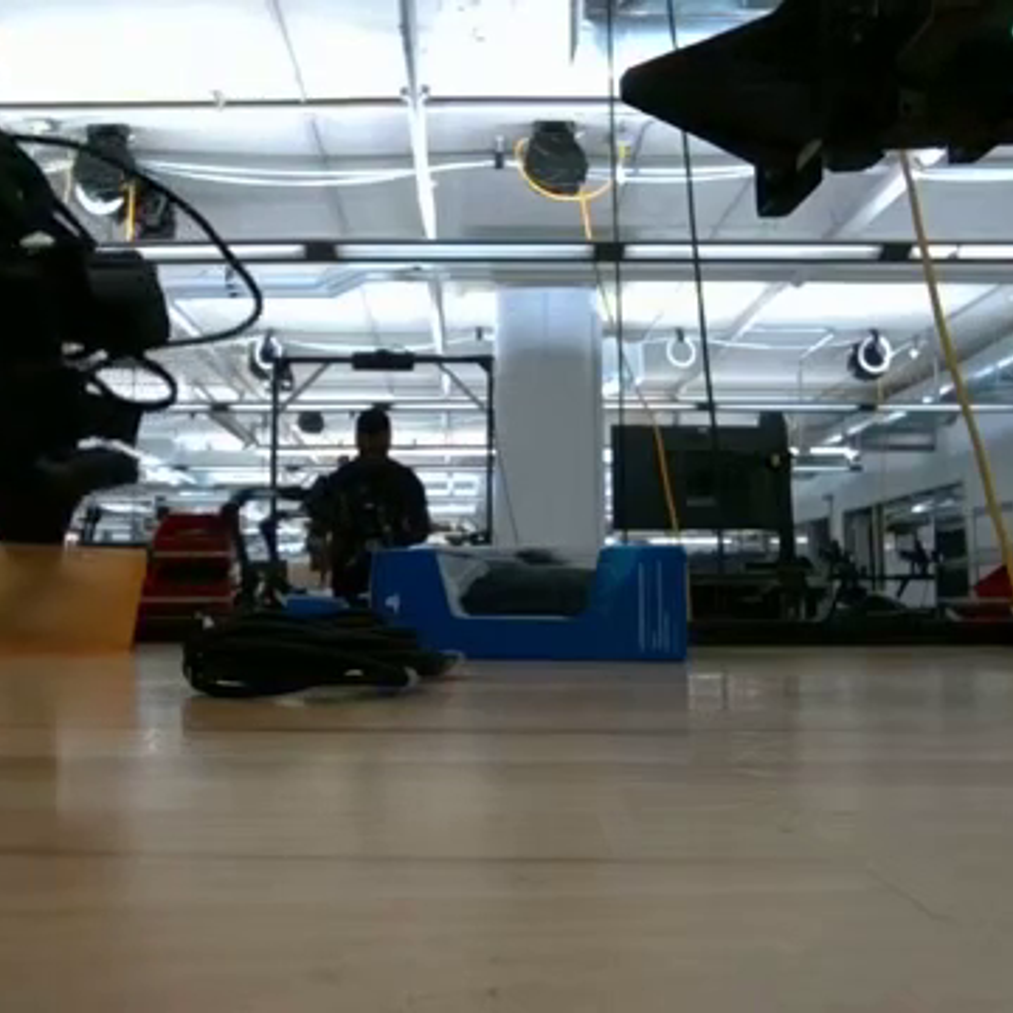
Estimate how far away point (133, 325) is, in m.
0.65
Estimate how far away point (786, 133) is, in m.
0.35
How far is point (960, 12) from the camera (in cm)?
26.6
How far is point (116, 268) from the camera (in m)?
0.65
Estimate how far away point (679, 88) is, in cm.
35.1
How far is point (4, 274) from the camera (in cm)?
57.2
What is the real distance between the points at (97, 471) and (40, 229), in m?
0.16
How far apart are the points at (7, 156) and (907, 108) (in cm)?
51.1
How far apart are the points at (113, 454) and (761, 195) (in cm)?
40.6
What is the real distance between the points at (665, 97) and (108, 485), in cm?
40.2
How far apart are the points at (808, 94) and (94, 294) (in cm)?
47.1
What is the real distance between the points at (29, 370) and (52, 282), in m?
0.06
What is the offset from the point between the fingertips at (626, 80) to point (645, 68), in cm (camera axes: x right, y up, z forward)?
0.6, 0.1, -0.6
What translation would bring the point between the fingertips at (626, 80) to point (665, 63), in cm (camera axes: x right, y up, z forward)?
1.4, 0.2, -0.9
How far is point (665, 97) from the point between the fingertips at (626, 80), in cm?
1.9
